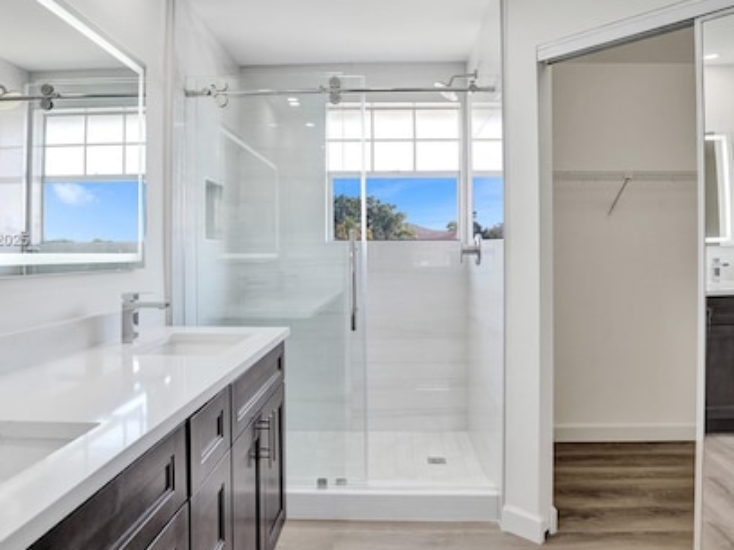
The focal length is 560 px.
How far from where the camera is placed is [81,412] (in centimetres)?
113

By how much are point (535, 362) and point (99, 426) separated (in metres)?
1.89

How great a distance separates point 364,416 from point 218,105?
5.84ft

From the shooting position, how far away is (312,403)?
2.97 meters

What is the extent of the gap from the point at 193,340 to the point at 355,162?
1276 millimetres

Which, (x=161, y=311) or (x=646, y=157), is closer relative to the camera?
(x=161, y=311)

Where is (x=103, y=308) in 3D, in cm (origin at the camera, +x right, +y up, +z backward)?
(-92, -11, -196)

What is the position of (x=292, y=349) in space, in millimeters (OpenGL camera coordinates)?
(-392, -388, -2972)

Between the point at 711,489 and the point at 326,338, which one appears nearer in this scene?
the point at 711,489

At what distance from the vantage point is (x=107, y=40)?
75.2 inches

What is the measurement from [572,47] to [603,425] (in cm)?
240

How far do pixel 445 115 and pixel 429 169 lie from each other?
341 millimetres

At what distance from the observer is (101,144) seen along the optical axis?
1.90m

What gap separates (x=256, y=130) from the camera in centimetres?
286

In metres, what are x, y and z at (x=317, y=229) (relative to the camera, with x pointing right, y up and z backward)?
(-0.26, 0.24, -2.89)

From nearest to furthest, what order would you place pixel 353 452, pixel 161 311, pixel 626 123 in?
pixel 161 311
pixel 353 452
pixel 626 123

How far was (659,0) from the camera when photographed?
6.64 feet

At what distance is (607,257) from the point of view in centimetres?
351

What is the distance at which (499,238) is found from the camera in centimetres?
265

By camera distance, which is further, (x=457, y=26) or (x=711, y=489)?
(x=457, y=26)

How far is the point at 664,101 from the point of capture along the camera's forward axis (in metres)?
3.45

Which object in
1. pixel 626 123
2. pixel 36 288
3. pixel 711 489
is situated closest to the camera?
pixel 36 288

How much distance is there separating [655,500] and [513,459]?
32.3 inches
